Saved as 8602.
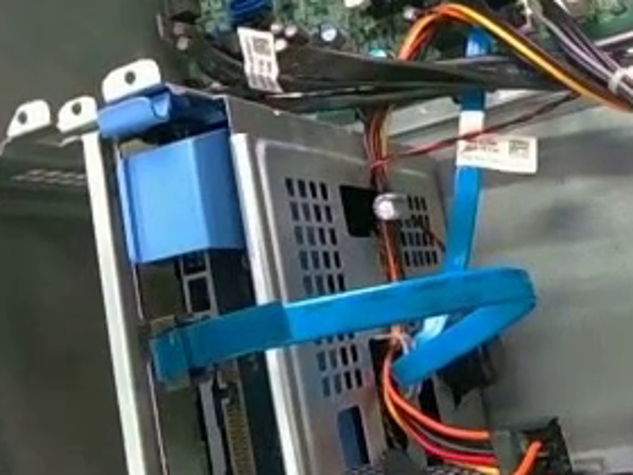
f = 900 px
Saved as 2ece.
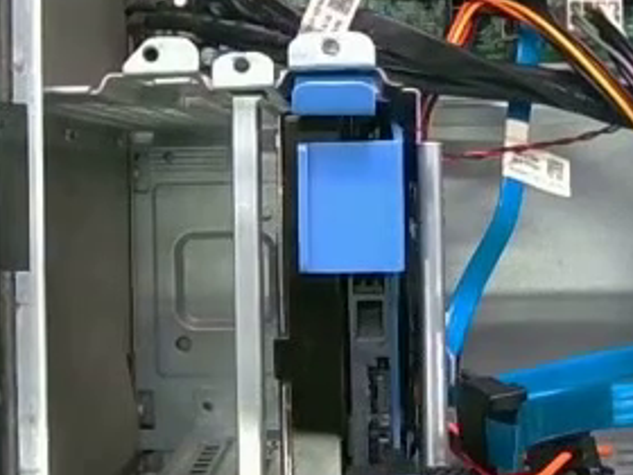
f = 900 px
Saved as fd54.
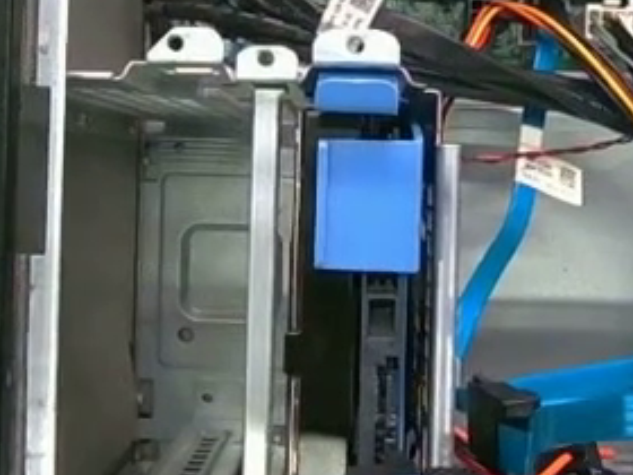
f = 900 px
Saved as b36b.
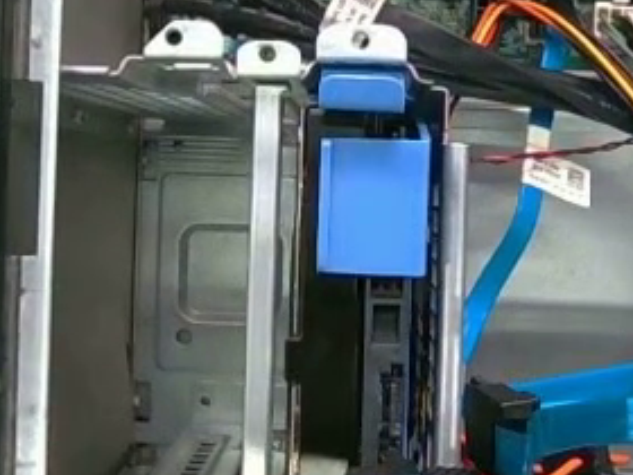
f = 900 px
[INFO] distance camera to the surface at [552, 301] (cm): 33
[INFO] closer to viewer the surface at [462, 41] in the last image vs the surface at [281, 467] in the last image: surface at [281, 467] in the last image
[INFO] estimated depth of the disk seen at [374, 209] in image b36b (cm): 17
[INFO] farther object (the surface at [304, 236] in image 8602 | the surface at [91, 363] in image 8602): surface at [91, 363] in image 8602
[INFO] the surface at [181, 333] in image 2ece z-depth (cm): 34
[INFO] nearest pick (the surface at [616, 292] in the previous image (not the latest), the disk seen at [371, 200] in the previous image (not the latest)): disk seen at [371, 200] in the previous image (not the latest)
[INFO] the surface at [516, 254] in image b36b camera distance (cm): 26
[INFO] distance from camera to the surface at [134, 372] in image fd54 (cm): 33
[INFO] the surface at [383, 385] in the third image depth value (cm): 19
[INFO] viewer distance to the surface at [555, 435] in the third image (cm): 19
